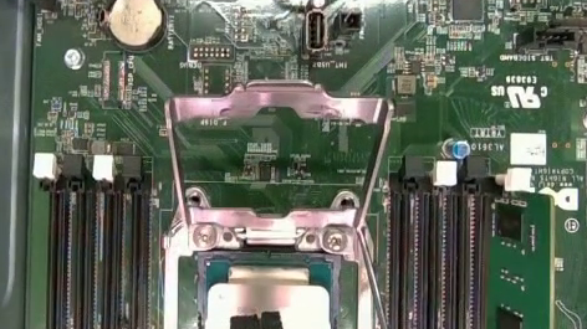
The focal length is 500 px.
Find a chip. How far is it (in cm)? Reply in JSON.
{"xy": [468, 0], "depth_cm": 18.2}
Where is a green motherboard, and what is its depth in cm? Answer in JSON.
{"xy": [152, 75], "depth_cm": 18.5}
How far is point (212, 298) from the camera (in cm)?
17.3
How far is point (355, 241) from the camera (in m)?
0.177
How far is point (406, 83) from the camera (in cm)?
18.0
